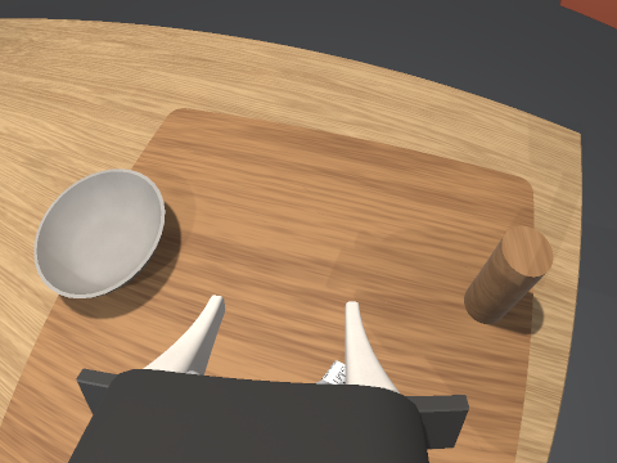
Distance from the fingertips to the cylinder: 136 mm.
For the fingertips to be even with the bowl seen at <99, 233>, the arm must advance 145 mm.
Point <544, 198> lies roughly 286 mm from the fingertips.
The planar move that aligns the end effector with point <211, 46> is 134 mm left and 96 mm up.
